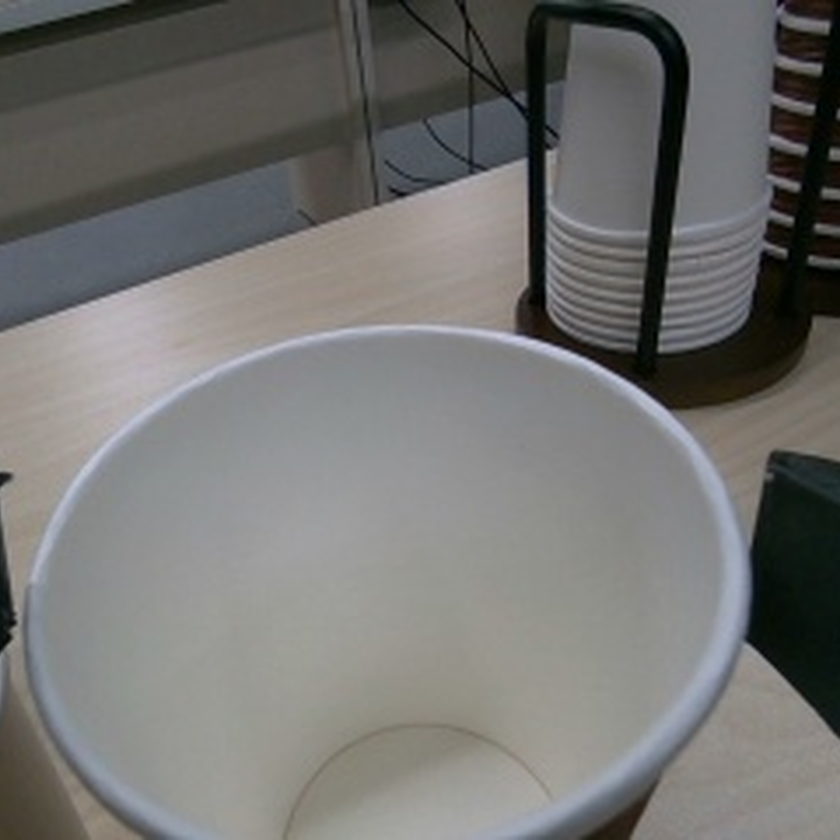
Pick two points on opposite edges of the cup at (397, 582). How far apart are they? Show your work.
Physical span ≈ 7.7 cm
Edges: (33, 582), (747, 582)
Span in pixels = 747 − 33 = 714 px
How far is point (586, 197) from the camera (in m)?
0.261
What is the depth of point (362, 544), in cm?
13.8
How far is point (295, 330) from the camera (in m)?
0.360
